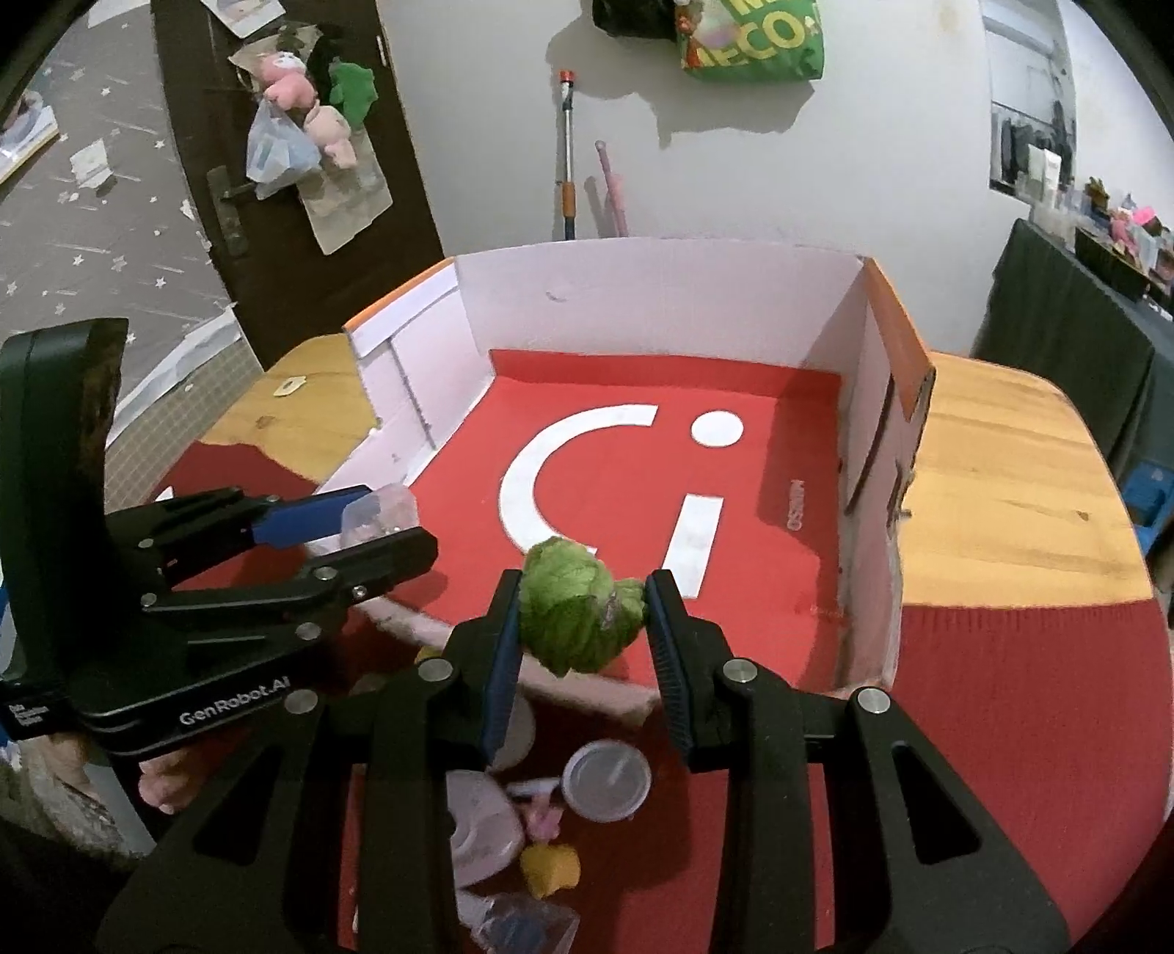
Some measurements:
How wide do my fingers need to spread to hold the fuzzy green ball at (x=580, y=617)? Probably around 3.0 cm.
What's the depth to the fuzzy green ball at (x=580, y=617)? That's 9.9 cm.
